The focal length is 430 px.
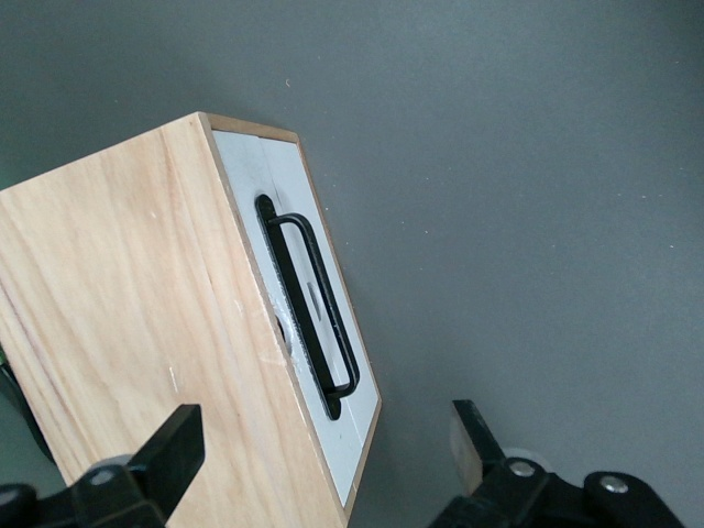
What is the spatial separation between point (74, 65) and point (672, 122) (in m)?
0.685

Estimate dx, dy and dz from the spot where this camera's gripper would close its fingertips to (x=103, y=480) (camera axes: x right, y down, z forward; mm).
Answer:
(-52, -10, -60)

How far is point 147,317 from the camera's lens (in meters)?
0.337

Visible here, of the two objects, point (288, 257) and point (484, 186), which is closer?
point (288, 257)

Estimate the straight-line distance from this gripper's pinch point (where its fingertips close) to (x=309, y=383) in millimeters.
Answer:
194

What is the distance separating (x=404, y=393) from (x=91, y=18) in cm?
59.8

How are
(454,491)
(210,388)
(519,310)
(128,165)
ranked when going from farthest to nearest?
(454,491) → (519,310) → (210,388) → (128,165)

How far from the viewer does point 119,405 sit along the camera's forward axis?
36.3 centimetres

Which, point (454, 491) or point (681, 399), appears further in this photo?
point (454, 491)

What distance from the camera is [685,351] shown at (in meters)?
0.458

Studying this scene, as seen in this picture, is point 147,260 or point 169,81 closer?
point 147,260

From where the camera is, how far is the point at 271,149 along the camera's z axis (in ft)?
1.334

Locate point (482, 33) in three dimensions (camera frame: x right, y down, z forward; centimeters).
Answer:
(13.0, -24.1, 43.3)

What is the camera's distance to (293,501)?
13.65 inches

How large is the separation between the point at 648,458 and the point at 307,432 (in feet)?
1.384

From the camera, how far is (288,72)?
0.480m

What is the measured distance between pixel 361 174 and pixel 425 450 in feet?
1.175

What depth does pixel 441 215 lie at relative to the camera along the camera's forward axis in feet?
1.573

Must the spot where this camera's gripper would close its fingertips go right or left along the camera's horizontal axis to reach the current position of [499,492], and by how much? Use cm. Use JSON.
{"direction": "right", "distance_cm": 4.3}

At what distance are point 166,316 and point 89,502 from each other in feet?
0.826

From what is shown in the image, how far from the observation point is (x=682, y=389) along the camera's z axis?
468mm

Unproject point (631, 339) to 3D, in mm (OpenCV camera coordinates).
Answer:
(305, 78, 466)

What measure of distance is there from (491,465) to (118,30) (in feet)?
2.014

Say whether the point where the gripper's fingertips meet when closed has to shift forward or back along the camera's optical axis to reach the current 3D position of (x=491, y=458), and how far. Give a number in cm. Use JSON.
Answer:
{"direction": "back", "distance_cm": 4.9}

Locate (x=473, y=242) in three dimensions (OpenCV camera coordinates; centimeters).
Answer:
(13.3, -2.9, 47.9)

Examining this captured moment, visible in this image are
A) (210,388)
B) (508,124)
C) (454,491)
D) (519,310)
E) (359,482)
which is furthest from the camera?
(454,491)

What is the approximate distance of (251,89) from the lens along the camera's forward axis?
493 mm
